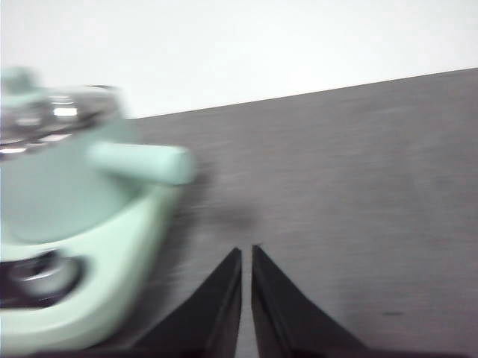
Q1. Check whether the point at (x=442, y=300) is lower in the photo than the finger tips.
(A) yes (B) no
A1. (A) yes

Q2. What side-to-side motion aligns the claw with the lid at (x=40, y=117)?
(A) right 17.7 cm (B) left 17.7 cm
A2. (B) left 17.7 cm

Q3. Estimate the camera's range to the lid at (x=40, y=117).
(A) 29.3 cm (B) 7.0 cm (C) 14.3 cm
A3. (A) 29.3 cm

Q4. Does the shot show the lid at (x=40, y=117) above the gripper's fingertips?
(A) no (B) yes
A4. (B) yes

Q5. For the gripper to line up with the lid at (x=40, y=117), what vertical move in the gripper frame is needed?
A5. Up 1.5 cm.

